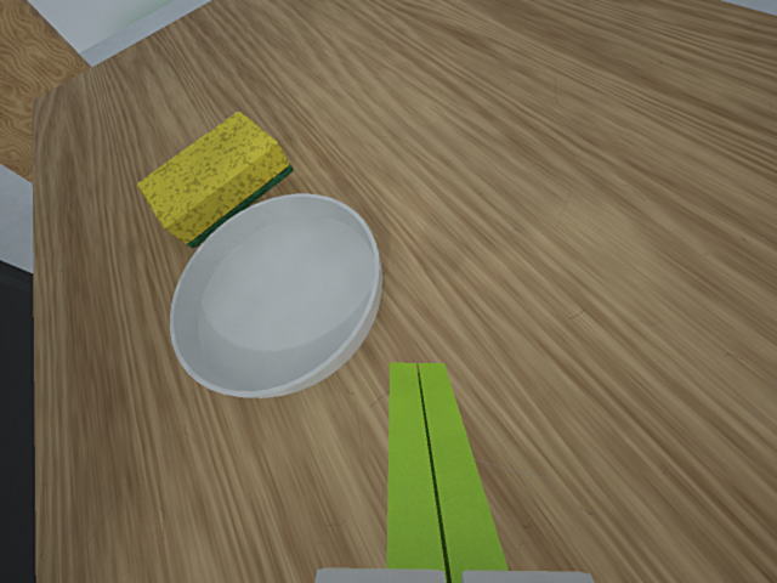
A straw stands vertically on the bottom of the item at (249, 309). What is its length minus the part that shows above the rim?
0.02 metres
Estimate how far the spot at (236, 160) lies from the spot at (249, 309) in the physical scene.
0.12 metres
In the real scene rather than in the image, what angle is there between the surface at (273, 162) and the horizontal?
90°
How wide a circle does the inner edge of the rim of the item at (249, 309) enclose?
0.14 metres
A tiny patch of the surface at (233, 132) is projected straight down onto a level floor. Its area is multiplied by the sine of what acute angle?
90°
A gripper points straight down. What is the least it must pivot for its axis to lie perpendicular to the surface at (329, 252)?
0°
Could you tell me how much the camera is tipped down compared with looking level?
61°
